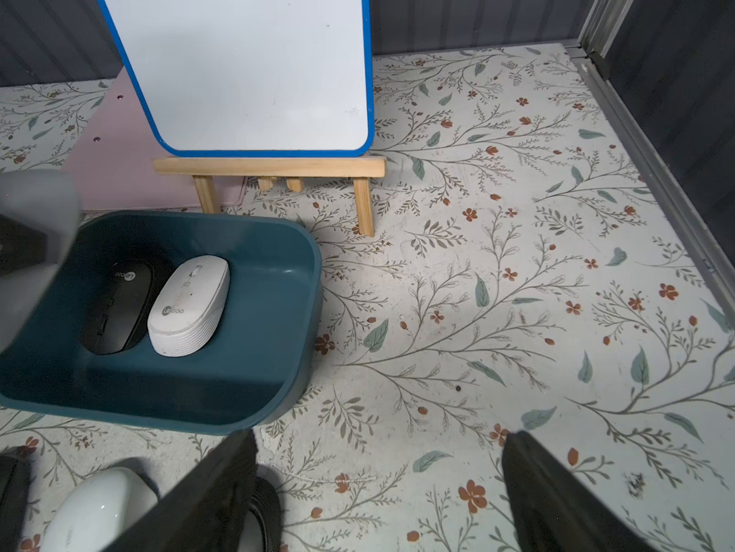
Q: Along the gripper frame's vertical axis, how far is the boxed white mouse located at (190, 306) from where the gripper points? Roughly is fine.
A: 6 centimeters down.
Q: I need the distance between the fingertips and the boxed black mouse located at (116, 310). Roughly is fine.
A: 31 centimeters.
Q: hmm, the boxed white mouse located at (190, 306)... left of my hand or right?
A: Left.
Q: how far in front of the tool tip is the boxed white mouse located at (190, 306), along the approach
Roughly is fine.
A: 17 centimeters.
